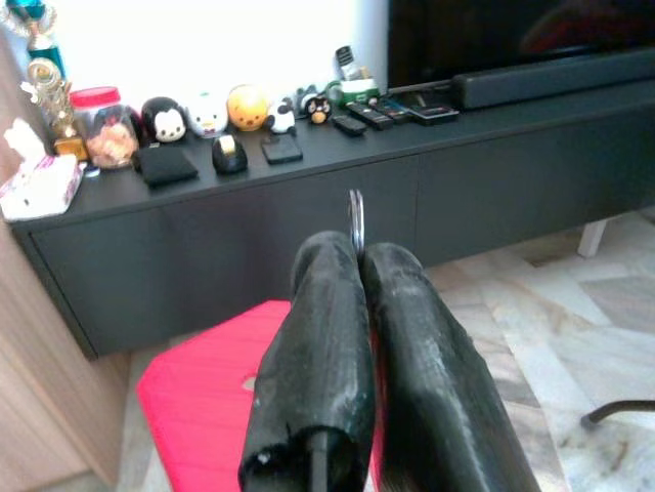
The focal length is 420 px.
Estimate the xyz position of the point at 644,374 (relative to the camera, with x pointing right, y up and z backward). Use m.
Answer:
(0.790, -0.328, -1.008)

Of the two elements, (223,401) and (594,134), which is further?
(594,134)

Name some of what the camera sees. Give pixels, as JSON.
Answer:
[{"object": "thin metal ring", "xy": [355, 218]}]

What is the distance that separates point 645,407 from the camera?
791 mm

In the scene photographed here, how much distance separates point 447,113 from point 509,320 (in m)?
0.62

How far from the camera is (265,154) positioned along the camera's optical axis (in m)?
0.90

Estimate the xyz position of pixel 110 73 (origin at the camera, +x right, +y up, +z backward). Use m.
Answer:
(-0.521, 0.409, -1.002)

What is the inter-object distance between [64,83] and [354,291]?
1073mm

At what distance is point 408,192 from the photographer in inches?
36.65

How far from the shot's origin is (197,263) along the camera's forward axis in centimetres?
86.7

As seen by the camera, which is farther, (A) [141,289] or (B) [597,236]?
(B) [597,236]

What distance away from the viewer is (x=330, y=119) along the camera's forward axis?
1.08m

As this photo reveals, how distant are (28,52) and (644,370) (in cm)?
162.8

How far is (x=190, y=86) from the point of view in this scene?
1.07 metres

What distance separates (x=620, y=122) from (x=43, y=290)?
1349 mm

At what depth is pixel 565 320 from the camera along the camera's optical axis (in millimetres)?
1171

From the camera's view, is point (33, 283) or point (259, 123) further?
point (259, 123)

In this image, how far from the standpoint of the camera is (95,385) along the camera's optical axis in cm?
89.8
